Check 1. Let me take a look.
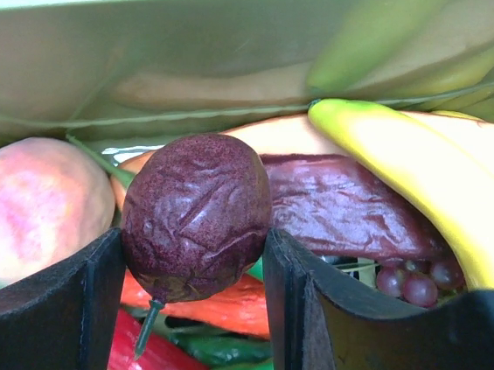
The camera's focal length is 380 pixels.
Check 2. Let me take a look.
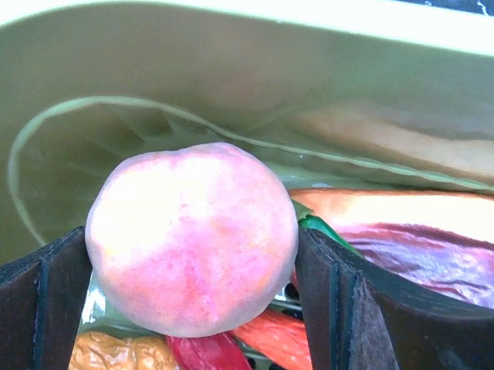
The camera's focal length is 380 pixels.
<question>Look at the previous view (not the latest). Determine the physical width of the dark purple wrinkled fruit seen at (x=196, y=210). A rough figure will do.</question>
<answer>5 centimeters</answer>
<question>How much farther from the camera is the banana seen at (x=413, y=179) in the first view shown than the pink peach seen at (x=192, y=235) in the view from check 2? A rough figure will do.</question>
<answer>5 centimeters</answer>
